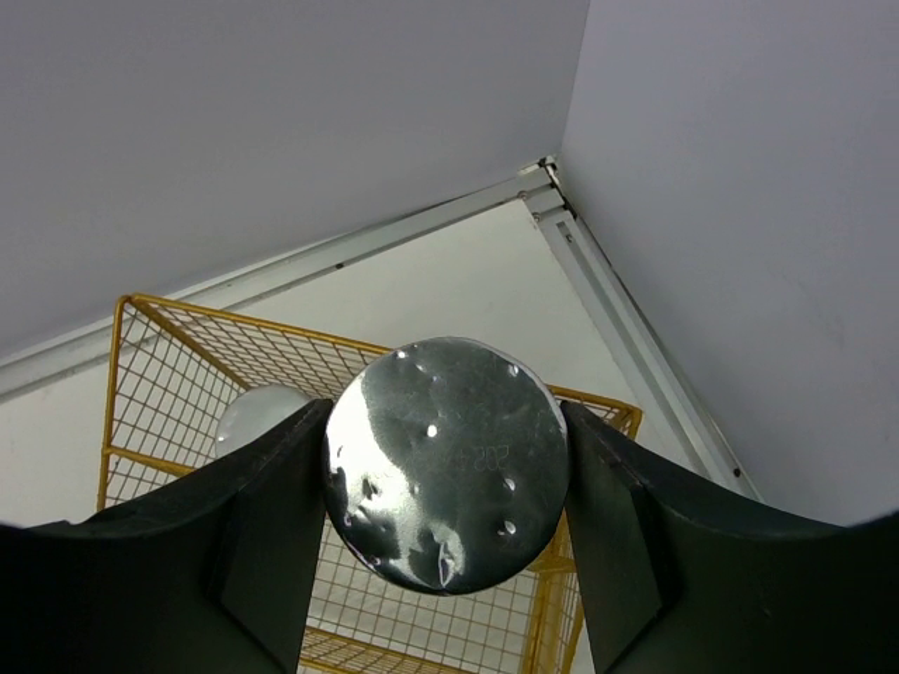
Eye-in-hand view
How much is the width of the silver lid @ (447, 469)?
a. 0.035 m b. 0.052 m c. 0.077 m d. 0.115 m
b
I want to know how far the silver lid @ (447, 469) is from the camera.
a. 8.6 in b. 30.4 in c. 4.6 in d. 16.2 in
c
